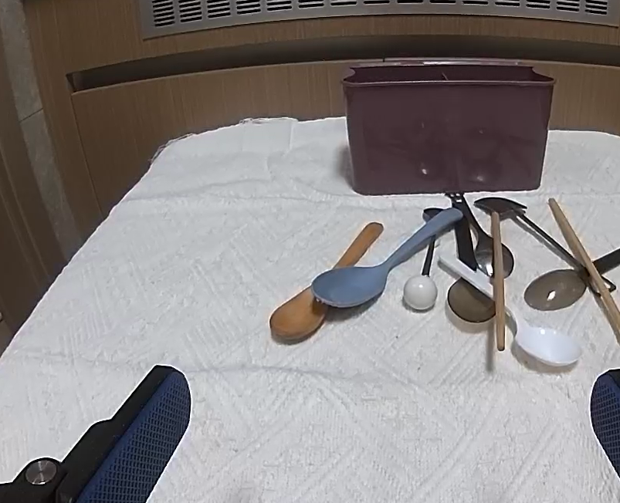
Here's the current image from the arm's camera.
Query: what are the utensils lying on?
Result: A white textured cloth
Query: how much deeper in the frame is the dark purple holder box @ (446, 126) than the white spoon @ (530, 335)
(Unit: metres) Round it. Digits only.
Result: 0.13
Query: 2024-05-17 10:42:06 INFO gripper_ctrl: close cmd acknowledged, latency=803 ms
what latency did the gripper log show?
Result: 803 ms
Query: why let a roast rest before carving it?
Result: Resting helps the meat hold on to its juices when it's cut.
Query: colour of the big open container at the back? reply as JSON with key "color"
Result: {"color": "dark purple"}
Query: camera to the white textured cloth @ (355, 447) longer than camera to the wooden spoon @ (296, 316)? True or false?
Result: False
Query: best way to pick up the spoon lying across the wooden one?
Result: Grip its raised handle, lift straight up
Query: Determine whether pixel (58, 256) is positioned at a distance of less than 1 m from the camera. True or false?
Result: True
